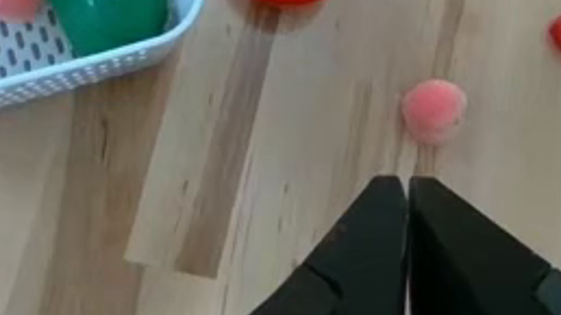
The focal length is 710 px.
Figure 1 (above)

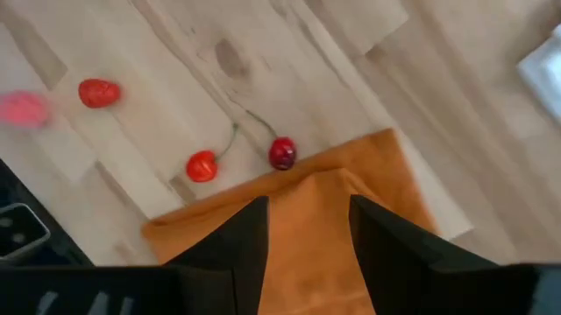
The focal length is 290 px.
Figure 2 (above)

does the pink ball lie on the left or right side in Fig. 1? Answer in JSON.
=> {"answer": "right"}
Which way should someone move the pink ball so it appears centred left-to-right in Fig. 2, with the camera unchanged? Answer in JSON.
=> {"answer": "right"}
